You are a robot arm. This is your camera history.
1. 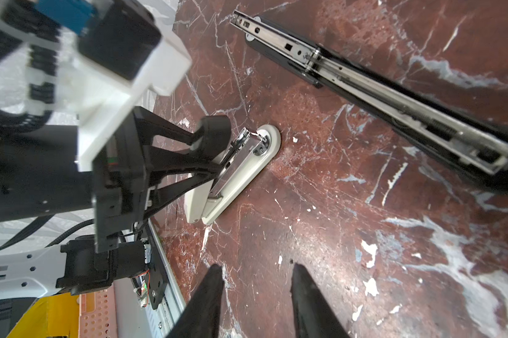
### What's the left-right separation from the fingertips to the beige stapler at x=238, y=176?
1.6 cm to the left

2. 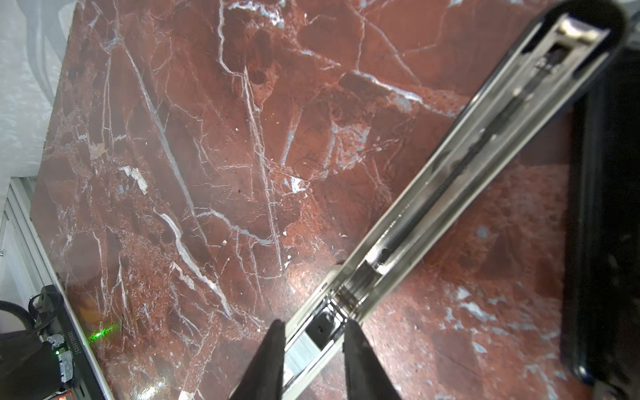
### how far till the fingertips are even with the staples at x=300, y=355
1.2 cm

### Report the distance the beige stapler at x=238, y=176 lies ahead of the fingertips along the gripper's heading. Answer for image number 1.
14.7 cm

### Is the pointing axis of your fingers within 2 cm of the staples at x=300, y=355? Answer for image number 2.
no

